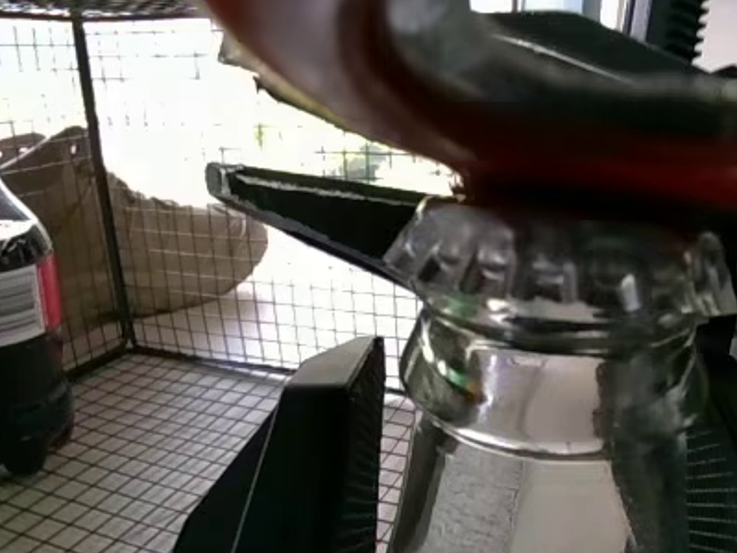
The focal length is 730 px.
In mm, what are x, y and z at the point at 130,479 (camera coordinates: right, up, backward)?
(-109, -94, -340)

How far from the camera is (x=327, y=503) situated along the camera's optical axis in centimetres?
7.1

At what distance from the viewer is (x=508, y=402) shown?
0.08 meters

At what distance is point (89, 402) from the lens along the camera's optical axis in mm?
413

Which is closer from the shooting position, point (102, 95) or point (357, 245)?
point (357, 245)

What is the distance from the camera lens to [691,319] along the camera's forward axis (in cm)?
6.9

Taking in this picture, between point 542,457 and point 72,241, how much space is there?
0.42m

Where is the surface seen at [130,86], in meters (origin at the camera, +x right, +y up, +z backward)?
(-0.142, 0.114, -0.458)

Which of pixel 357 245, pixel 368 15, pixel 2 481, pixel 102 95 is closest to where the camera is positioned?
pixel 368 15

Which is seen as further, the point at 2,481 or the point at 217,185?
the point at 2,481

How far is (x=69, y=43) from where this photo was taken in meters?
0.43

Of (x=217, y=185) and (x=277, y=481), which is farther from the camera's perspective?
(x=217, y=185)

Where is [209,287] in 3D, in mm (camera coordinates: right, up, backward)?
(-115, -9, -550)

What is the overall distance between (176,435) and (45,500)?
0.07m

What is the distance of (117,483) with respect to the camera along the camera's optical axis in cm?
33.9

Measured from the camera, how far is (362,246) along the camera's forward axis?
110 millimetres

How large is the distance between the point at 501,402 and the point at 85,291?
425mm

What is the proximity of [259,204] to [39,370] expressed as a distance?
0.26m

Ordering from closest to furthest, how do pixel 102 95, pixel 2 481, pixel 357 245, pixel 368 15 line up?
pixel 368 15 → pixel 357 245 → pixel 2 481 → pixel 102 95

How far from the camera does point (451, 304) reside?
0.07 metres

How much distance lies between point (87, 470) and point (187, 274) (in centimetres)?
20.2

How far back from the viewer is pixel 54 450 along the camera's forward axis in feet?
1.17

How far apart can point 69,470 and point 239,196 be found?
10.96 inches
